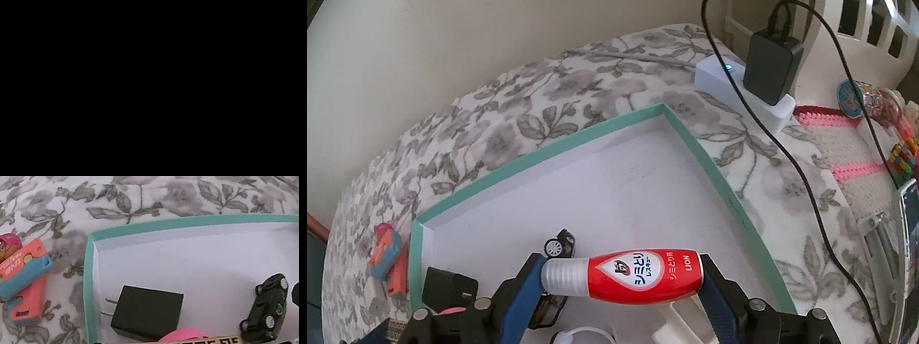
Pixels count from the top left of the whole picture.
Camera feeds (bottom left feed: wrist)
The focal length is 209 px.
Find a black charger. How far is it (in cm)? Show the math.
Position in the image: (147, 317)
Edges: (114, 310), (179, 320)
Apparent span = √((179 − 114)² + (320 − 310)²) = 66 px
True span ≈ 5.1 cm
Distance from the camera = focal length × true span / apparent span = 209 × 5.1 / 66 = 16.1 cm
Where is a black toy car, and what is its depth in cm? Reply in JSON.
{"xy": [266, 312], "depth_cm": 16.1}
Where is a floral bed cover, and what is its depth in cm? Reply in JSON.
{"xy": [142, 177], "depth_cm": 27.6}
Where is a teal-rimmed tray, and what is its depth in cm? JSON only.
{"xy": [90, 295], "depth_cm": 16.8}
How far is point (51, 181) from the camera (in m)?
0.268
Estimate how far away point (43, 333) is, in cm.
17.0
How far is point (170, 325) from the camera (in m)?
0.153
